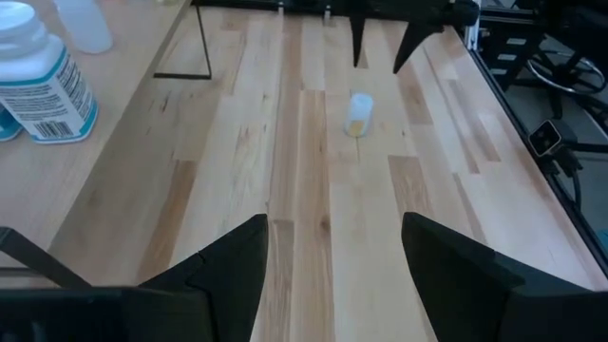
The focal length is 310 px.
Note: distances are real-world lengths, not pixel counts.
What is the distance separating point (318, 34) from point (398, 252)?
19.64 inches

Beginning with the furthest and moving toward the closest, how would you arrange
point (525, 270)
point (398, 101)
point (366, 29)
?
point (366, 29)
point (398, 101)
point (525, 270)

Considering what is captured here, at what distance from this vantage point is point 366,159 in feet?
1.445

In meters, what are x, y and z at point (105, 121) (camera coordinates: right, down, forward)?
(-0.161, -0.042, 0.244)

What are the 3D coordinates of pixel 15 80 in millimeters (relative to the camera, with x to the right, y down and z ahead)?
(-175, -57, 184)

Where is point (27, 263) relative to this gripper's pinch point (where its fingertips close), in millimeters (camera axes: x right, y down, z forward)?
(-160, 29, 53)

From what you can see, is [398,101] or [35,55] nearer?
[35,55]

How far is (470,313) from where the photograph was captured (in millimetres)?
68

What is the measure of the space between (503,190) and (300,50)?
1.421 ft

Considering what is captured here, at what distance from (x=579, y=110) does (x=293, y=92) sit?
7.163 feet

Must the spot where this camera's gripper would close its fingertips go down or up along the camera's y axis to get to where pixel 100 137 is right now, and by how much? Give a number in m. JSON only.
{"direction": "up", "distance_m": 0.047}

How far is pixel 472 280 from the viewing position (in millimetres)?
67

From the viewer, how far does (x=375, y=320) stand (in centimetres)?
30.5

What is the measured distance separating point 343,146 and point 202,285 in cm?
40.5

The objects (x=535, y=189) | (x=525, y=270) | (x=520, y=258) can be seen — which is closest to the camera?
(x=525, y=270)

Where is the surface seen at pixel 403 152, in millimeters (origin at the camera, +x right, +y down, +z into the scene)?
(142, -32, 454)

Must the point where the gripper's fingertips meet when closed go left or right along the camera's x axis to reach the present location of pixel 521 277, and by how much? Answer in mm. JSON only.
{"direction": "right", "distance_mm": 33}

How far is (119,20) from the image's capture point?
344mm

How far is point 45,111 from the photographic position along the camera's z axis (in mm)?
203

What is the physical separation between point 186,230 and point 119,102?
157mm

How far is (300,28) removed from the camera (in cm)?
66.9

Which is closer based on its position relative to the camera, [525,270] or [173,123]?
[525,270]

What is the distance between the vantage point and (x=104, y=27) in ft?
0.933

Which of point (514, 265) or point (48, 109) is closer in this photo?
point (514, 265)

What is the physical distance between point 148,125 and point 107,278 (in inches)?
8.94

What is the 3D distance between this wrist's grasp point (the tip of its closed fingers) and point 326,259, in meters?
0.244

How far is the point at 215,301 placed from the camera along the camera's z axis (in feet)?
0.201
